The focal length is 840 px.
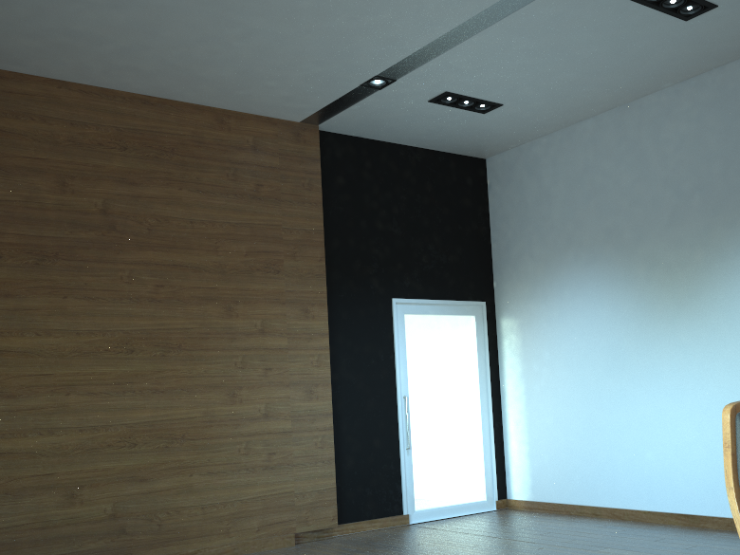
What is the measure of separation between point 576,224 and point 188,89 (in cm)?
370

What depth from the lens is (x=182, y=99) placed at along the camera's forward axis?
705 centimetres

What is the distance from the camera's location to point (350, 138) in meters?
8.13

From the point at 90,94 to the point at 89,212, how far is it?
93 centimetres

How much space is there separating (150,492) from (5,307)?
5.65ft

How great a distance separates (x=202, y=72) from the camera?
257 inches

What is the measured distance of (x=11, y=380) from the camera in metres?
6.02

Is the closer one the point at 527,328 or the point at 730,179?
the point at 730,179

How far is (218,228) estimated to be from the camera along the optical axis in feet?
23.3

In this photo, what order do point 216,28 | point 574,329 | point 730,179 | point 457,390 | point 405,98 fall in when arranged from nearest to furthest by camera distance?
point 216,28
point 730,179
point 405,98
point 574,329
point 457,390

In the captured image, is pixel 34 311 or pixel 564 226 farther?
pixel 564 226

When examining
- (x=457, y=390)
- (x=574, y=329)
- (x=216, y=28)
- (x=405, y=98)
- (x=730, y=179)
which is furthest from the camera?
(x=457, y=390)

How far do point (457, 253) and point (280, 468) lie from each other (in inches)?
117

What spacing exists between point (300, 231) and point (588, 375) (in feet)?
9.75

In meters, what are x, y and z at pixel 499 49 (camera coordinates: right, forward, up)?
(0.96, 6.32, 1.68)

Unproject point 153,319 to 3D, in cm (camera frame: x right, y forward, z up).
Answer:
(-169, 666, -33)

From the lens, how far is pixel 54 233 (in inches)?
250

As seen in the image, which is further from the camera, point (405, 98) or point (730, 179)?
point (405, 98)

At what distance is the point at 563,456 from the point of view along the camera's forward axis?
26.1 ft

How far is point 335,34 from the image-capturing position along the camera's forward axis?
5.97 m

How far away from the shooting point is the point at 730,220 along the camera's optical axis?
662 cm

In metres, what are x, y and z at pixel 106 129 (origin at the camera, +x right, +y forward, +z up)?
(-2.03, 6.71, 1.13)

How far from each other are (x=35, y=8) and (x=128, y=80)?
3.96 feet
